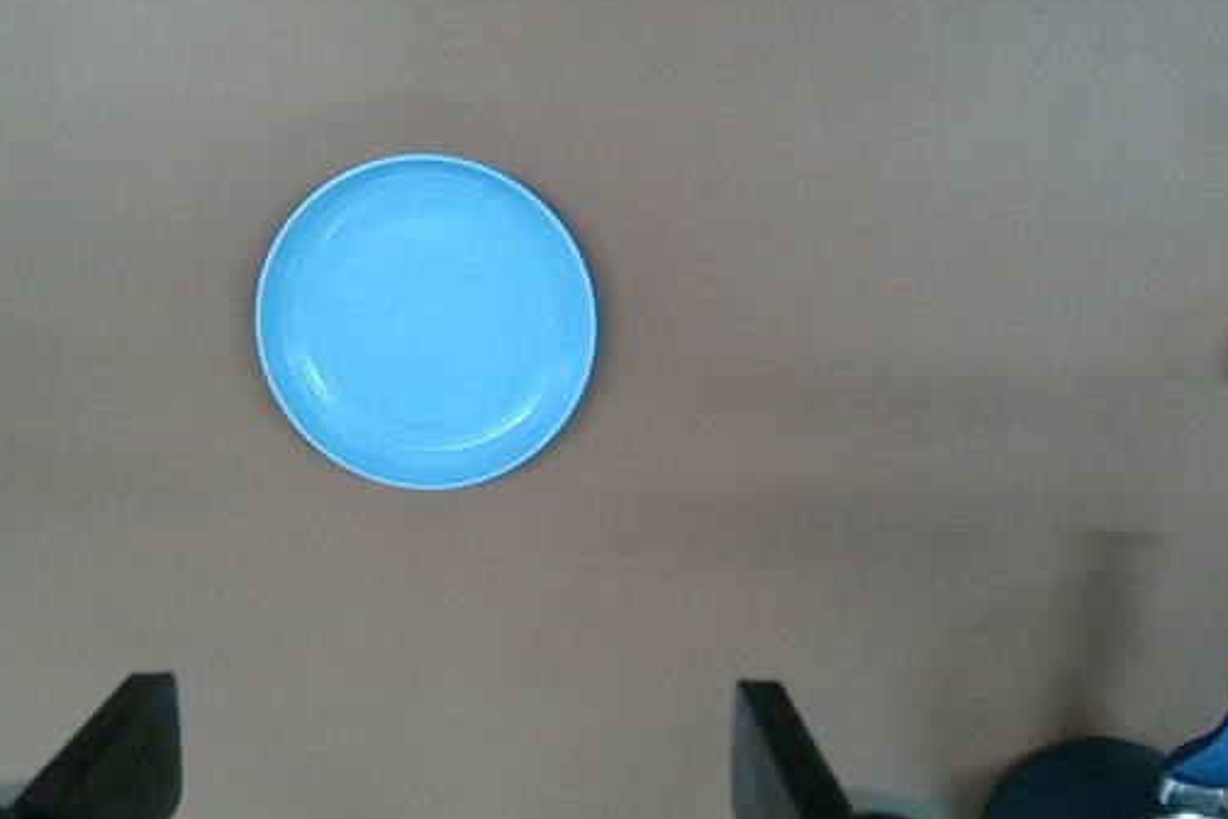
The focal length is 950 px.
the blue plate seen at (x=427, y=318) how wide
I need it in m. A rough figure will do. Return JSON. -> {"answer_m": 0.20}
